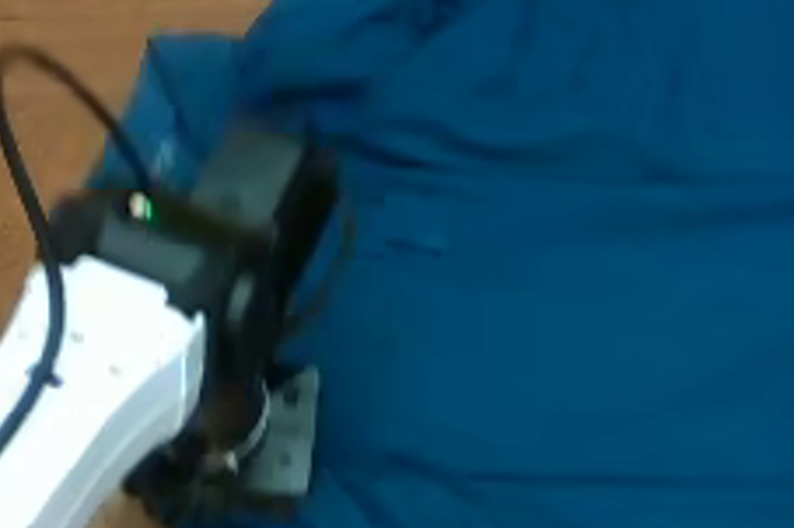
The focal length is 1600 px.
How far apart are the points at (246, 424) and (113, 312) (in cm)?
16.3
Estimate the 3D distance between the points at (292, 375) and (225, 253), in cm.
18.8
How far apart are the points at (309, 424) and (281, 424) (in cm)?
1.3
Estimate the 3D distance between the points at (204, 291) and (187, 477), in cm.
19.6
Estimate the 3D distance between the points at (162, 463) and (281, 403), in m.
0.063
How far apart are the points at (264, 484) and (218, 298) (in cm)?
18.4
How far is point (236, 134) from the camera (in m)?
0.670
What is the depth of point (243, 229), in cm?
59.4
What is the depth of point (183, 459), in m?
0.722
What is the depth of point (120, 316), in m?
0.552
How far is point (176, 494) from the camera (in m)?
0.751
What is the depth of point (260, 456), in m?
0.750
